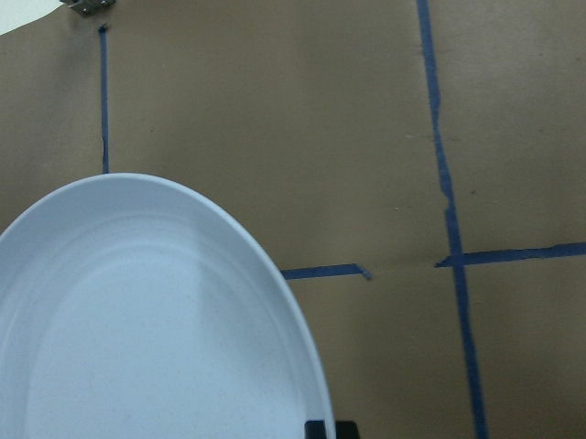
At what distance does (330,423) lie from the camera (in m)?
0.15

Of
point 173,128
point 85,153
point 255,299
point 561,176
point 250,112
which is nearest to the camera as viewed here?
point 255,299

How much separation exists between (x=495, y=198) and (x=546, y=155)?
0.174 feet

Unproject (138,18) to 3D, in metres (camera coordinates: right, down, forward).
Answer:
(-0.198, -0.255, 0.539)

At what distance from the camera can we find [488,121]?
37.2 cm

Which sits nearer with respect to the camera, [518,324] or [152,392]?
[152,392]

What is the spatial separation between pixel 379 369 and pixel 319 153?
215mm

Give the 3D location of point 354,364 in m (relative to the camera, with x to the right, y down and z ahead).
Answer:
(0.056, 0.136, 0.394)

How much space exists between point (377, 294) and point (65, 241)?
273mm

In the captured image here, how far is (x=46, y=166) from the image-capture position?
1.885ft

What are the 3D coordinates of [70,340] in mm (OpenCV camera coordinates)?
(-108, 60, 205)

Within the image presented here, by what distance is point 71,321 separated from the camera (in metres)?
0.21

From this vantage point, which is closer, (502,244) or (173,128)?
(502,244)

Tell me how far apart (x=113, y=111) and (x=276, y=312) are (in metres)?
0.47

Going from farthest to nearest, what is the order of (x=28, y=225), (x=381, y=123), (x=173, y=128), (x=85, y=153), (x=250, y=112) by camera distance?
(x=85, y=153)
(x=173, y=128)
(x=250, y=112)
(x=381, y=123)
(x=28, y=225)

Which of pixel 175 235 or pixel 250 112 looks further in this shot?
pixel 250 112

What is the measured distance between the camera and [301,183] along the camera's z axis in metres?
0.43

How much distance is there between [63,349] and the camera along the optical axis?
0.676ft

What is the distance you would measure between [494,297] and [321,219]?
0.17 m

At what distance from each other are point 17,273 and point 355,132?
307 mm

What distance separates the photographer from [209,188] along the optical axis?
474 mm

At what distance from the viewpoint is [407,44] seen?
15.97 inches

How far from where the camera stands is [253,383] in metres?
0.17
